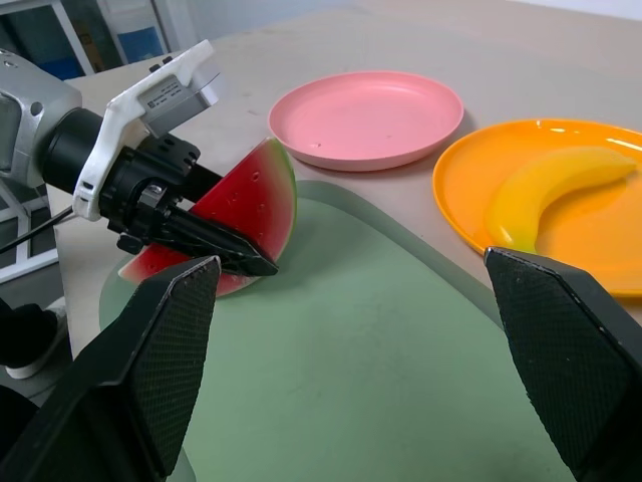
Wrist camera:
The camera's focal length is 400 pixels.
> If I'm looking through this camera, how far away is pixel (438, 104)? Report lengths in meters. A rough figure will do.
0.41 meters
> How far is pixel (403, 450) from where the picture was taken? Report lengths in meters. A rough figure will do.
0.18 meters
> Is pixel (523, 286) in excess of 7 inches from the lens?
no
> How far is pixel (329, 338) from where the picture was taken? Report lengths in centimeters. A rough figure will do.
23 centimeters
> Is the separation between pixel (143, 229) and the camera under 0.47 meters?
yes
